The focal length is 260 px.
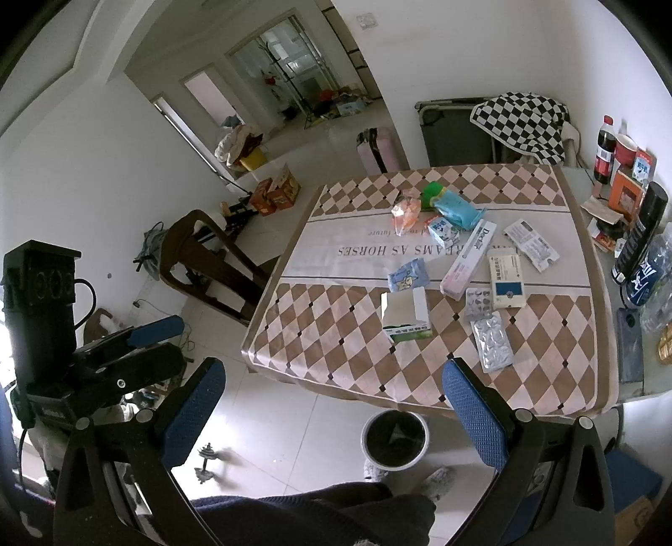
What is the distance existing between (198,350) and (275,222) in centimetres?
139.6

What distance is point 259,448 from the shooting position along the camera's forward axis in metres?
1.266

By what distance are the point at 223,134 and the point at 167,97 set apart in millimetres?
1198

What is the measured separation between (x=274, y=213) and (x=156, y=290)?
1403 mm

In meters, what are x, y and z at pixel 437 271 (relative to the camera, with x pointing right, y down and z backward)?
(0.233, -0.031, -0.559)

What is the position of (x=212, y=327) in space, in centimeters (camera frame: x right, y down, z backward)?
(-105.3, 36.4, -204.5)

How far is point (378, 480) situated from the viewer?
35.96 inches

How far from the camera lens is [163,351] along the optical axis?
14.3cm

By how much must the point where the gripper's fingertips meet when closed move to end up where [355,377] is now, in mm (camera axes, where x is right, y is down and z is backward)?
(42, 155, -384)

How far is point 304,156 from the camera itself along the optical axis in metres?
3.029

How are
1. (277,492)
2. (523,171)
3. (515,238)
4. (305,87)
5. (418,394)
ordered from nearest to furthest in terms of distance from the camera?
(418,394) < (515,238) < (523,171) < (277,492) < (305,87)

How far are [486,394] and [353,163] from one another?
2630 millimetres

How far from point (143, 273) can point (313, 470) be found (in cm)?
209.4

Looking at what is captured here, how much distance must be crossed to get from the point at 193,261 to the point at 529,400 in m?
1.308

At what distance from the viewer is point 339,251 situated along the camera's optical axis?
73.1 cm

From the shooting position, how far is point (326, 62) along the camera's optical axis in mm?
2762

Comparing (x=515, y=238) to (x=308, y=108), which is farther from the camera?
(x=308, y=108)

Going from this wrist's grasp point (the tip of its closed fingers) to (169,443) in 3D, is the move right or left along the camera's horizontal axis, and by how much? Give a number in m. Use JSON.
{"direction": "left", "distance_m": 0.058}

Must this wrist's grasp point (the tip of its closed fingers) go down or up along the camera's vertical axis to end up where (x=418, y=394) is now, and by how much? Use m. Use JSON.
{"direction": "down", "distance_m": 0.169}

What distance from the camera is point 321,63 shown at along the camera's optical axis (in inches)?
109.40

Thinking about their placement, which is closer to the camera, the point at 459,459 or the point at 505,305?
the point at 505,305

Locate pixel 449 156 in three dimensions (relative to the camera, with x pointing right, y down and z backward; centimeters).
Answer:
(63.9, -72.2, -121.7)

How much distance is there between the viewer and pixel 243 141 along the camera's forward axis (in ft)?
10.670

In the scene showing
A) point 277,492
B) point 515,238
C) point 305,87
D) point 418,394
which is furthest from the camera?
point 305,87

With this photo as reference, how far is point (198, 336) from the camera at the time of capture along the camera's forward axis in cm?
207.9

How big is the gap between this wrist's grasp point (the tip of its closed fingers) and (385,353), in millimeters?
412

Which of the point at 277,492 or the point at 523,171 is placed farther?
the point at 277,492
